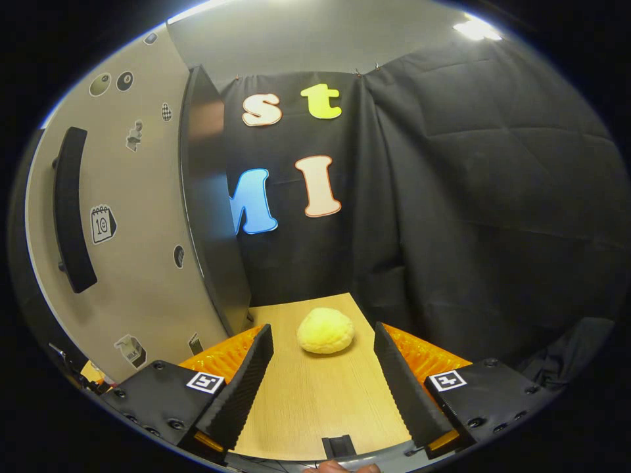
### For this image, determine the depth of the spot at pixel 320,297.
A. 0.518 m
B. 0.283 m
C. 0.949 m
C. 0.949 m

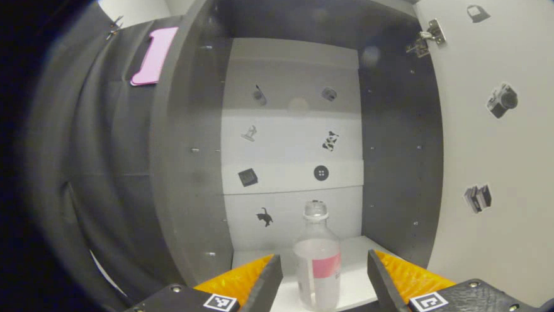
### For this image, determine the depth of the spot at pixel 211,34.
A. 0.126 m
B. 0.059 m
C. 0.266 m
C. 0.266 m

